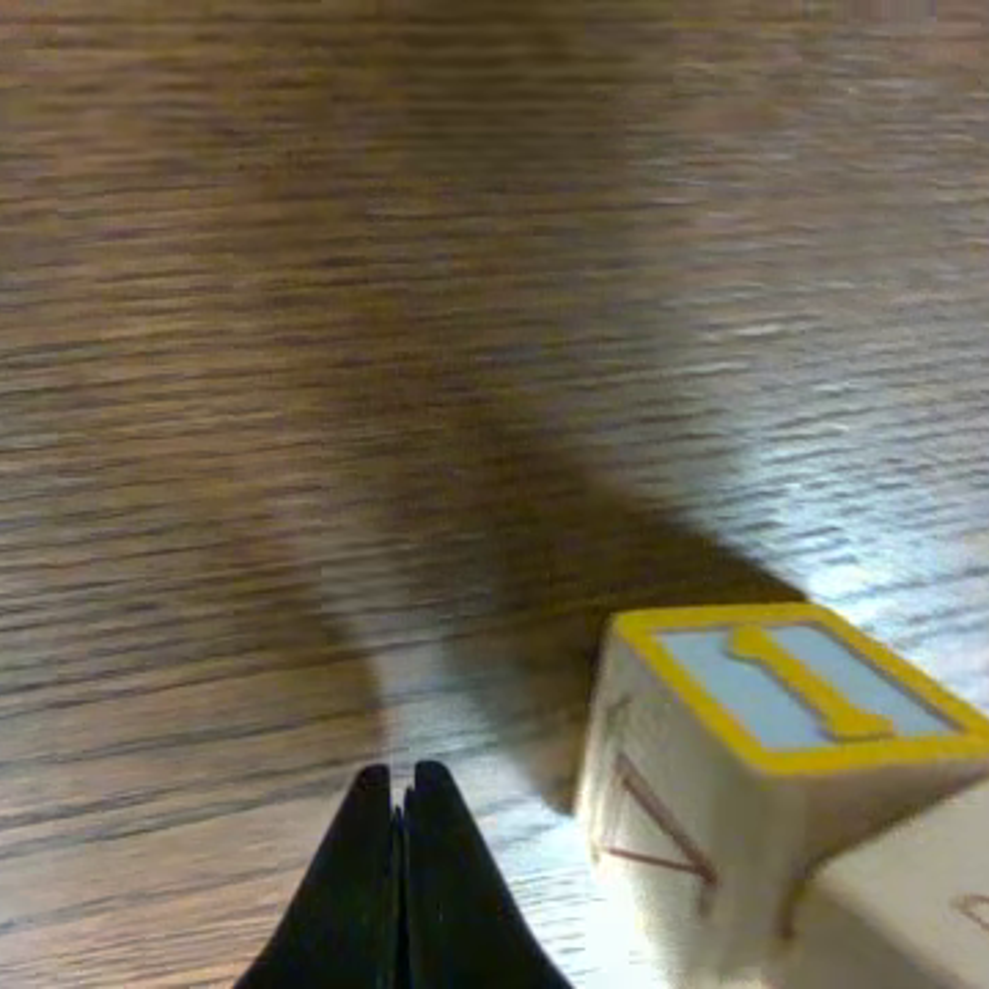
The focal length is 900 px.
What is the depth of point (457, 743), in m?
0.10
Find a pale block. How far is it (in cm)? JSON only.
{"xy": [778, 737], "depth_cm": 8.0}
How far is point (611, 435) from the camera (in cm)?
9.5
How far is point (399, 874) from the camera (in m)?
0.08
